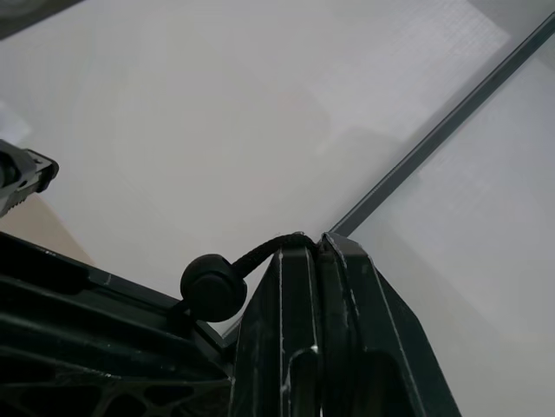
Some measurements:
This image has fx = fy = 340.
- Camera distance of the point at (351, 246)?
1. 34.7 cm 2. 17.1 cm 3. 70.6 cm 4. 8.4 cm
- 4
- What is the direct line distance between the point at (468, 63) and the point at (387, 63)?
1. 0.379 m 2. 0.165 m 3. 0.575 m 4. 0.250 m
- 2
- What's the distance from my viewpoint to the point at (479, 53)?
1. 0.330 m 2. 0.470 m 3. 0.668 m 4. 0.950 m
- 3
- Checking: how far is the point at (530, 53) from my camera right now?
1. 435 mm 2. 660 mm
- 2
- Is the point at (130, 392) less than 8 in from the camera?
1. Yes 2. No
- 1
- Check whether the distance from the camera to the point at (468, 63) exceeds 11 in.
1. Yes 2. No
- 1
